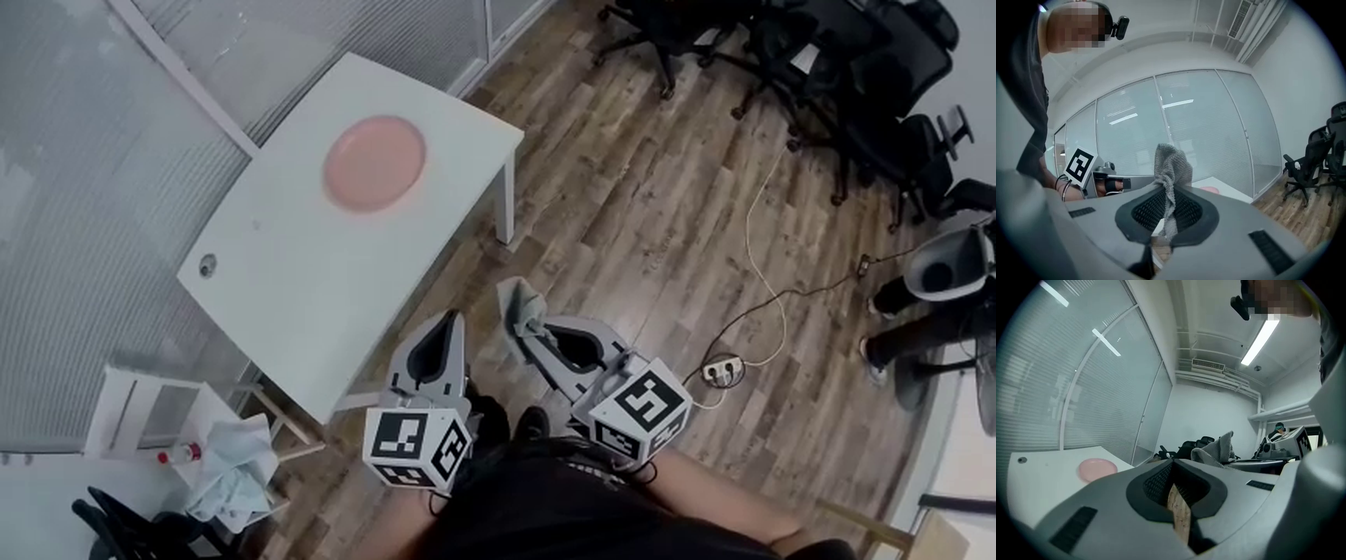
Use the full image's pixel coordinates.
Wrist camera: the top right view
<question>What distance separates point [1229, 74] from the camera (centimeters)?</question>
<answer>106.2</answer>
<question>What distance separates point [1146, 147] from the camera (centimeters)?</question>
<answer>94.8</answer>
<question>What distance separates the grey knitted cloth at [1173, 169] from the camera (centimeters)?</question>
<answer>10.2</answer>
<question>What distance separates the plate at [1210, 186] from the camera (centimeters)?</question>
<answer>61.7</answer>
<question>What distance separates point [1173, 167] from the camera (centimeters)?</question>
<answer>10.4</answer>
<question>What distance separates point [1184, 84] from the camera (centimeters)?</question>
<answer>104.5</answer>
